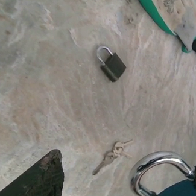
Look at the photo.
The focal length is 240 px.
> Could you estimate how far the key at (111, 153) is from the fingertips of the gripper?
Looks like 24.1 cm.
